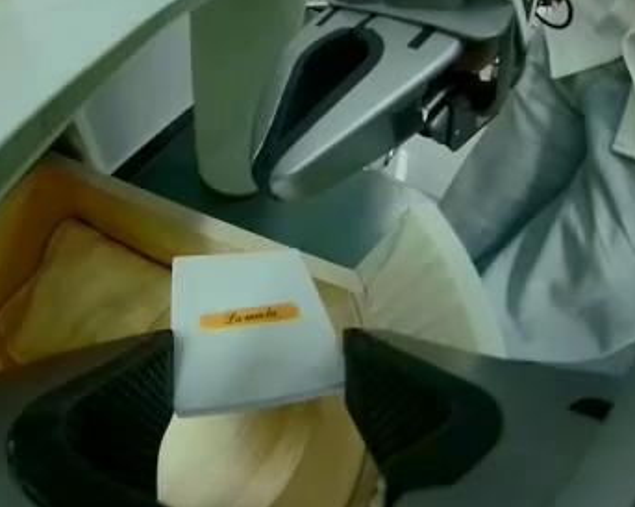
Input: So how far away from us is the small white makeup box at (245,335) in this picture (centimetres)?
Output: 10.5 centimetres
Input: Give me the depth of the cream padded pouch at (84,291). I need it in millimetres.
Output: 205 millimetres
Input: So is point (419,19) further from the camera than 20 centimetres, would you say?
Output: No
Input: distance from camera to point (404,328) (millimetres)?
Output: 171 millimetres
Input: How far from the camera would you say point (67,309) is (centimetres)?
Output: 19.4 centimetres
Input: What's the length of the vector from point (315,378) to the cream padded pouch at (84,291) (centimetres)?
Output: 23.3 centimetres
